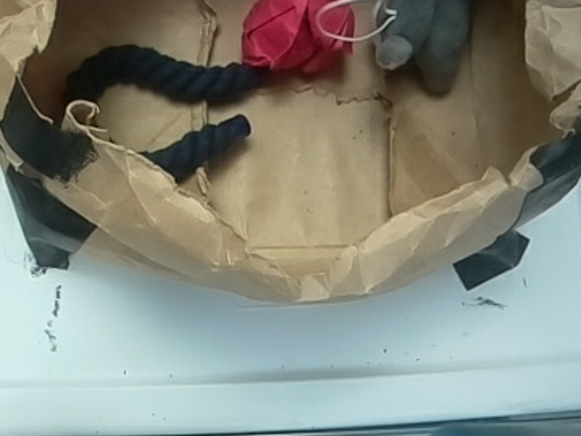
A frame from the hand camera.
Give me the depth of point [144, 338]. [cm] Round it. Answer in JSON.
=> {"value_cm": 27}
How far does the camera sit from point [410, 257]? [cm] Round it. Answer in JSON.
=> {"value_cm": 18}
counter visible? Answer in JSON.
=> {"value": true}
